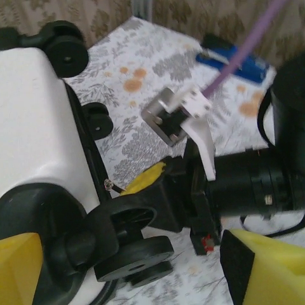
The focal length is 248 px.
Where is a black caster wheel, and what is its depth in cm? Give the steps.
Position in the image: (135, 251)
Endpoints: (95, 272), (170, 244)
Size in the image = √((170 - 95)² + (272 - 244)²) = 80 px
True size ≈ 5.4 cm
Distance from the camera = focal length × true size / size in the image = 248 × 5.4 / 80 = 16.7 cm
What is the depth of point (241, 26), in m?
0.553
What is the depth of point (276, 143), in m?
0.174
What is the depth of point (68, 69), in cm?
32.4
